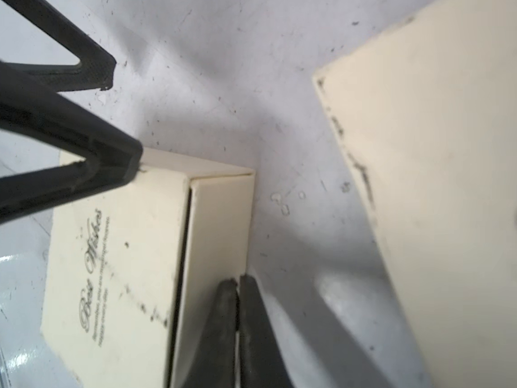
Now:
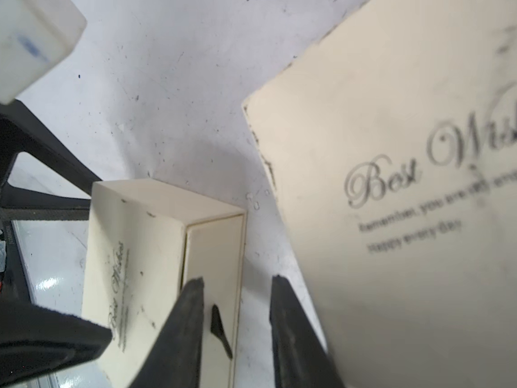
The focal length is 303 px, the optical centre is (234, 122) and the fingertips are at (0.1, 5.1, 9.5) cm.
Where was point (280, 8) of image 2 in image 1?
out of view
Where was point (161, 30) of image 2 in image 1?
out of view
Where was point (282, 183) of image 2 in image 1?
[385, 199]
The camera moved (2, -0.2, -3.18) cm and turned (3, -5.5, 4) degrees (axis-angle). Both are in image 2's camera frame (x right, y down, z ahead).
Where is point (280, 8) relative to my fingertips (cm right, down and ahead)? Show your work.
Same point in image 1: out of view, so can't triangulate
Depth by eye ≈ 13.1 cm
Right of the camera ≈ 2.0 cm
Down from the camera ≈ -4.6 cm
From the fingertips = (right, down, depth) − fingertips = (2.0, -4.6, 13.1) − (0.1, 5.1, 9.5) = (1.9, -9.7, 3.6) cm
Between the fingers? no
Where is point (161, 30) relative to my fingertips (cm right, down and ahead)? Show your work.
Same point in image 1: out of view, so can't triangulate
Depth by eye ≈ 19.0 cm
Right of the camera ≈ -4.6 cm
Down from the camera ≈ -5.4 cm
From the fingertips = (right, down, depth) − fingertips = (-4.6, -5.4, 19.0) − (0.1, 5.1, 9.5) = (-4.7, -10.5, 9.5) cm
Between the fingers? no
